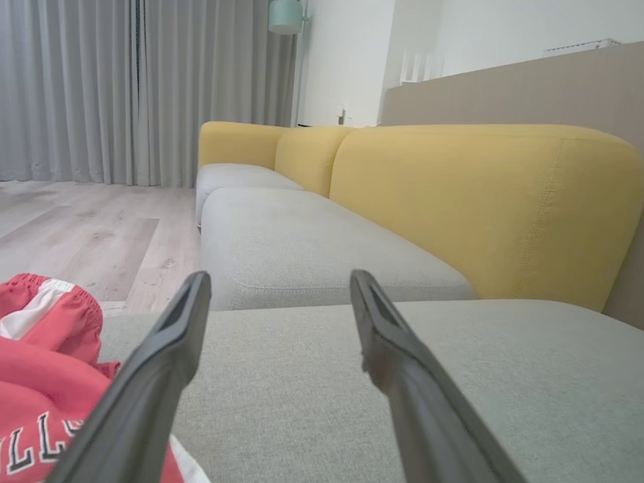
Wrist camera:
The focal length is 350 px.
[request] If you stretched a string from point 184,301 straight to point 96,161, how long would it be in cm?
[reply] About 378 centimeters
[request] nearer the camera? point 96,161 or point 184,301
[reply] Point 184,301
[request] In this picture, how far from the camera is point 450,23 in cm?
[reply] About 185 centimeters
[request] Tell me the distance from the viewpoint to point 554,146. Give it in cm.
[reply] About 74 centimeters
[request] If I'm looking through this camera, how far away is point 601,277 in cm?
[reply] About 83 centimeters
